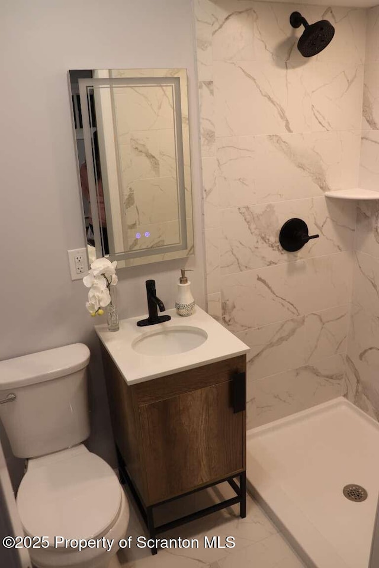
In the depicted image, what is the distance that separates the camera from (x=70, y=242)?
6.12 ft

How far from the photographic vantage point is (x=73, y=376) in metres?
1.83

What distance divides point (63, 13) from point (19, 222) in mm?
777

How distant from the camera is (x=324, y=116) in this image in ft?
7.16

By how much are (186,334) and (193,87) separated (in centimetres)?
106

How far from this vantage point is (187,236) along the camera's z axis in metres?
2.04

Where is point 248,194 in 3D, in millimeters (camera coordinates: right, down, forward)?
(280, -426, 2135)

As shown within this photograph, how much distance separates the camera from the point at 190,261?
6.96ft

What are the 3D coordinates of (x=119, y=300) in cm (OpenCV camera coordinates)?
(-32, 8, 203)

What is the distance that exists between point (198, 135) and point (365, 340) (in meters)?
1.45

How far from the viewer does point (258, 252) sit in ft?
7.37

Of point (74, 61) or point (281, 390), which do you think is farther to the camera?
point (281, 390)

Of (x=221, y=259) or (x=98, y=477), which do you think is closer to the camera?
(x=98, y=477)

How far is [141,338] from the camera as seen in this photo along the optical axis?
191cm

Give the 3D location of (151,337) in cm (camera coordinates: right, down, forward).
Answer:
(-16, 23, 195)

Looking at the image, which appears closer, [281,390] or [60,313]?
[60,313]

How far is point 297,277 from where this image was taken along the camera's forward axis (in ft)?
7.81

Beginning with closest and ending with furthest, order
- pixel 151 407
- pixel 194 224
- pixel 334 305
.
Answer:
pixel 151 407, pixel 194 224, pixel 334 305

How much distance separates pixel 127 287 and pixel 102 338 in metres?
0.27

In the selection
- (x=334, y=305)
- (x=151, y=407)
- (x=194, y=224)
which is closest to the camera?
(x=151, y=407)

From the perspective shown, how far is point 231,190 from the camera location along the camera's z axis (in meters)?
2.10

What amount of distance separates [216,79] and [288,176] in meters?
0.57

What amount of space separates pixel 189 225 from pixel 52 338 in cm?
78
